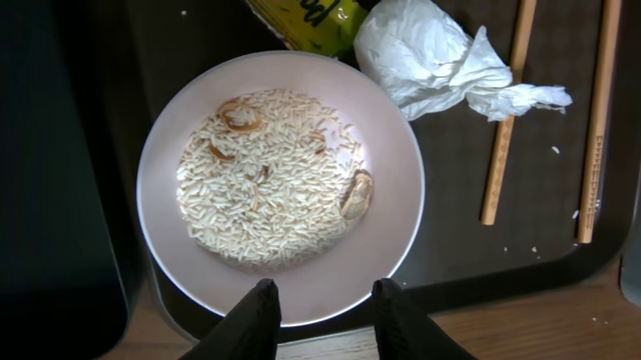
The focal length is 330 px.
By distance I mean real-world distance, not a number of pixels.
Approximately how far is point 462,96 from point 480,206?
0.077 meters

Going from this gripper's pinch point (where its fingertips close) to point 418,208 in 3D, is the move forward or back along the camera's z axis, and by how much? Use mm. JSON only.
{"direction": "forward", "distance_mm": 49}

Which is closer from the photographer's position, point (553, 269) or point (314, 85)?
point (314, 85)

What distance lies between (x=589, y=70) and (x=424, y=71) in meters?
0.116

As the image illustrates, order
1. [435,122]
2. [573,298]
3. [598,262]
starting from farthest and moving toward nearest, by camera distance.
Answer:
[573,298]
[598,262]
[435,122]

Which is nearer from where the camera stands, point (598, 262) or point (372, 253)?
point (372, 253)

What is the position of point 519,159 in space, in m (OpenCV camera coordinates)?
(0.122, -0.013, 0.200)

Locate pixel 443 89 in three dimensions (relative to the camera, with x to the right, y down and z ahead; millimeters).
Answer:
(61, -46, 164)

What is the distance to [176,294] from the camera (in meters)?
0.180

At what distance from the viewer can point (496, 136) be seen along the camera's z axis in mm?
194

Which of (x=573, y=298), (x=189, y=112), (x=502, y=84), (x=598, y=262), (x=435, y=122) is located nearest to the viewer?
(x=189, y=112)

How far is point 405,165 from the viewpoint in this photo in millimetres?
151

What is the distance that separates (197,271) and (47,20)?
0.133m

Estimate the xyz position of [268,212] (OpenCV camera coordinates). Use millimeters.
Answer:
(-28, 16, 167)

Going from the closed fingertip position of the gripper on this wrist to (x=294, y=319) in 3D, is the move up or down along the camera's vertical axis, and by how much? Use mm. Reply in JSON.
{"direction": "down", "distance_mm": 35}

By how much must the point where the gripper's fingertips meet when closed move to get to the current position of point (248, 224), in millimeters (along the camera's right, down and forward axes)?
(-36, -12, 67)

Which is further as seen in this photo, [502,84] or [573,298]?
[573,298]

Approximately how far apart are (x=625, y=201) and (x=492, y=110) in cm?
12.1

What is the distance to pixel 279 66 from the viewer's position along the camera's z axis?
0.458 ft

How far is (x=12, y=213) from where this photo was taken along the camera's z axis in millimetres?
163

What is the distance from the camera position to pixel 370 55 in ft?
0.520

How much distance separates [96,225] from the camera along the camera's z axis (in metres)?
0.171

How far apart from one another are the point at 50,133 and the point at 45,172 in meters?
0.020

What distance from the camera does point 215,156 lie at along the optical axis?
153mm

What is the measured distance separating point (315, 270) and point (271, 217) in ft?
0.124

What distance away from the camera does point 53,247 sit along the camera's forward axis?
0.557ft

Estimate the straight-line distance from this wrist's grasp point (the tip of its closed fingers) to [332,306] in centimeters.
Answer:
7.2
